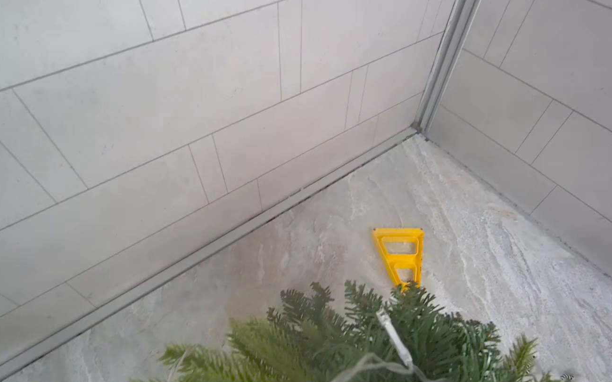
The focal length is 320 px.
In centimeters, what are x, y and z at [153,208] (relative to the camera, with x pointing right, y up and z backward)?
(-23.4, -2.8, -48.8)

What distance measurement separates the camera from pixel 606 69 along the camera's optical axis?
1.690ft

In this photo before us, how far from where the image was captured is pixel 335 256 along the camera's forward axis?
21.77 inches

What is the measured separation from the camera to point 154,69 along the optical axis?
376mm

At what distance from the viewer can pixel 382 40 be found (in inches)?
21.84

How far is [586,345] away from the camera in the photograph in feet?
1.570

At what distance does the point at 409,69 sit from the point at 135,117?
0.505m

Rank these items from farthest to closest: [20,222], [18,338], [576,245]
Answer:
[576,245] > [18,338] > [20,222]

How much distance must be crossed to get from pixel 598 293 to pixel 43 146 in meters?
0.849

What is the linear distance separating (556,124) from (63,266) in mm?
847

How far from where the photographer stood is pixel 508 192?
709 millimetres

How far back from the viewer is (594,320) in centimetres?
50.3

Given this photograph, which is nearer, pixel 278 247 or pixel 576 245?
pixel 278 247

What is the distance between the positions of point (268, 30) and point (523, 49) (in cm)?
47.3

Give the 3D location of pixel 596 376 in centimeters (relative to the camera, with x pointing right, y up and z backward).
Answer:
(44.8, -26.8, -45.0)

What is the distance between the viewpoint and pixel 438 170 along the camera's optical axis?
2.259ft

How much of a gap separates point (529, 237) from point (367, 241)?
318 millimetres

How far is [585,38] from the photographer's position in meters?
0.524

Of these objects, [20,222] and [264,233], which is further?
[264,233]

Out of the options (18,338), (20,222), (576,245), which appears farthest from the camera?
(576,245)

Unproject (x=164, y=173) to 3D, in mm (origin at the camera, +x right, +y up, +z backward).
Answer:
(-206, 20, -467)

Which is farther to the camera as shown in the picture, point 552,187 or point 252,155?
point 552,187

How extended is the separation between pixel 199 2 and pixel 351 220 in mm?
395
